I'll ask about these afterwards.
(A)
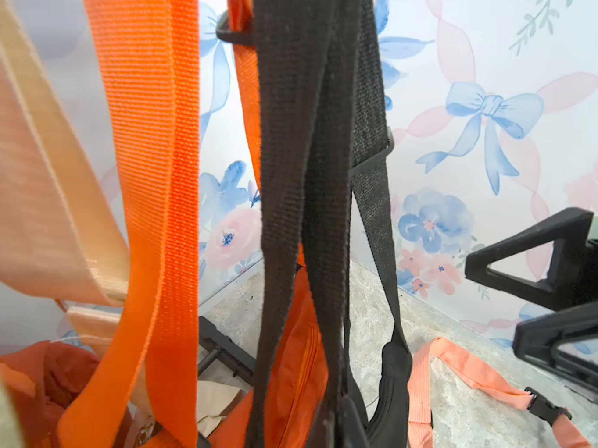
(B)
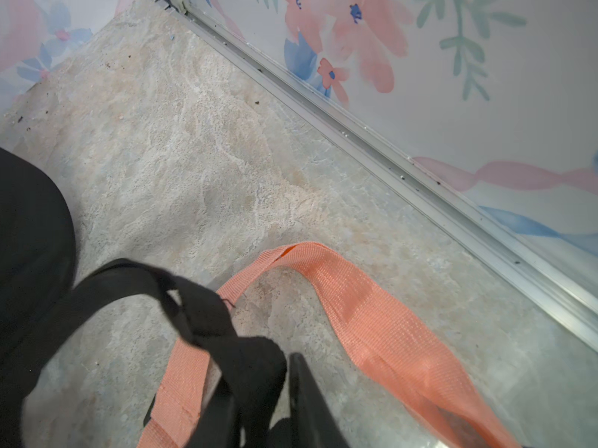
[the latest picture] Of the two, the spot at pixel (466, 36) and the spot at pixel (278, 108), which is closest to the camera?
The spot at pixel (466, 36)
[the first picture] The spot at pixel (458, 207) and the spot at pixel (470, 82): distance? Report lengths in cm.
20.6 cm
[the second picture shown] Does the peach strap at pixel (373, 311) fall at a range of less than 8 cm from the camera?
No
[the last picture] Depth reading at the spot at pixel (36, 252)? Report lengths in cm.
19.5 cm
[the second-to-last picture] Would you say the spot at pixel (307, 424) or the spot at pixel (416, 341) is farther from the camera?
The spot at pixel (416, 341)
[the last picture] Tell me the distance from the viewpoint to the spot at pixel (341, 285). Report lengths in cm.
18.9 cm
